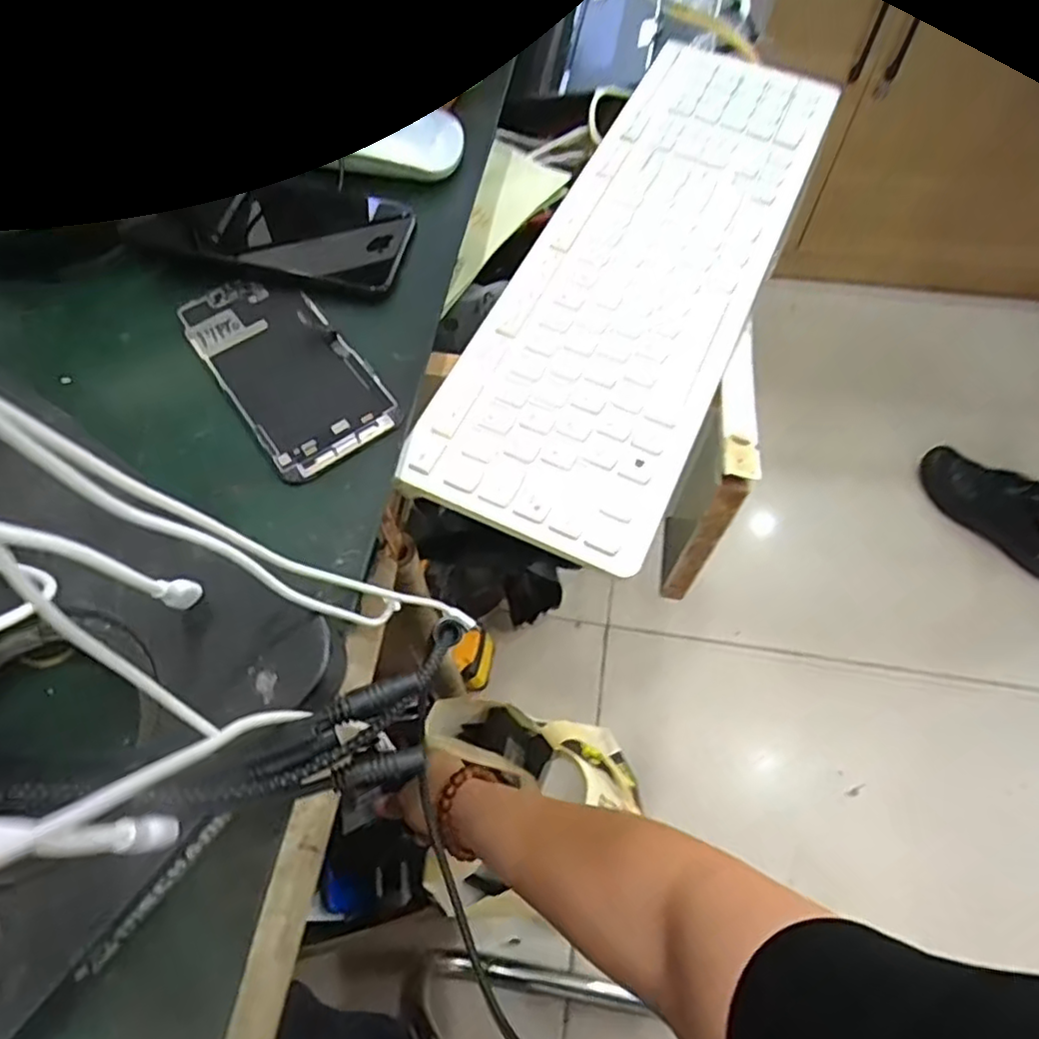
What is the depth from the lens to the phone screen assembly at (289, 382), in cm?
34.8
